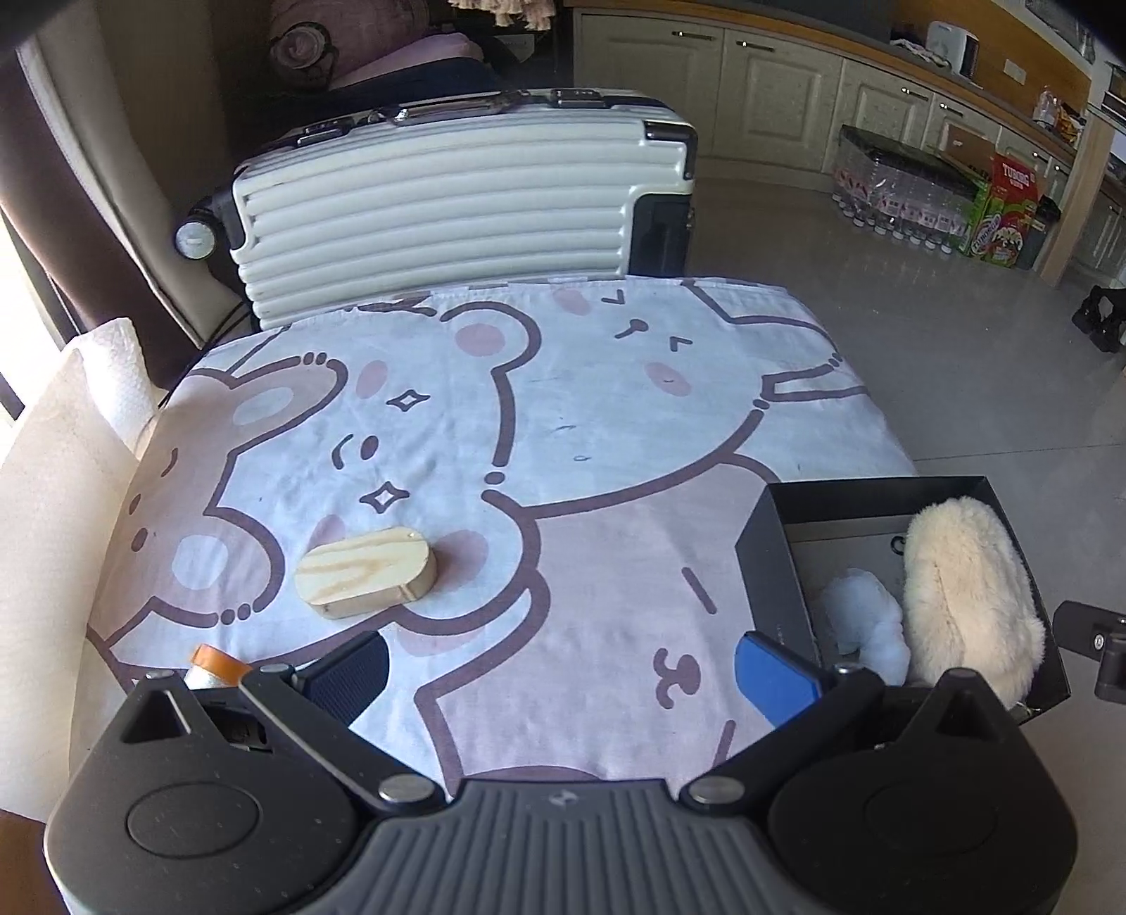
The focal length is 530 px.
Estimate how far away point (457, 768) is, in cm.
26.7
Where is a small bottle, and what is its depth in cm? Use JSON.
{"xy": [212, 666], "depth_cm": 25.9}
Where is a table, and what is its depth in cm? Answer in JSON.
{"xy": [564, 437], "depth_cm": 40.1}
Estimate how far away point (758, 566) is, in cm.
30.3
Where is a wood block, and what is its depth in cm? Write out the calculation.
Location: (364, 572)
Edges: (356, 535), (376, 612)
Size in the image = √((376 - 356)² + (612 - 535)²) = 80 px
Physical size ≈ 5.1 cm
Distance from the camera = focal length × physical size / size in the image = 530 × 5.1 / 80 = 33.8 cm
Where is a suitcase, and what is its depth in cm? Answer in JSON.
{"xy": [451, 212], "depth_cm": 44.3}
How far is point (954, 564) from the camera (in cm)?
26.3
